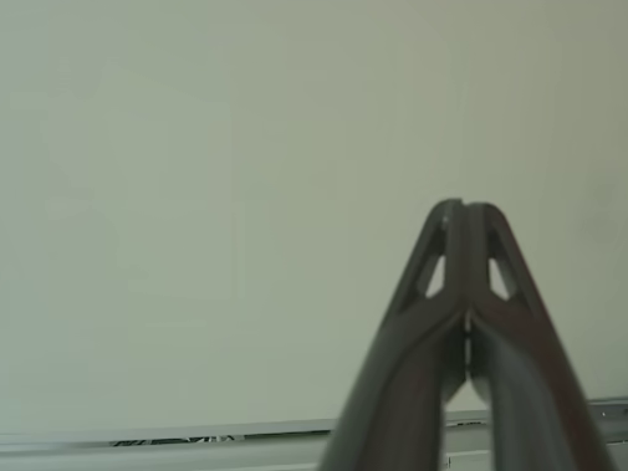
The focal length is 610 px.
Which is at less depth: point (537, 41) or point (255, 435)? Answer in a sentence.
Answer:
It's point (537, 41).
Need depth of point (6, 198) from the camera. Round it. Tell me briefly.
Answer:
Estimated at 76 cm.
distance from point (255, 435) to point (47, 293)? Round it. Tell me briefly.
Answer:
approx 36 cm
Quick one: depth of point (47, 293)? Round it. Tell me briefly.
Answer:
Maybe 85 cm.
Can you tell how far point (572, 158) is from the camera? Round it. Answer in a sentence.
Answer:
I'd say 67 cm.
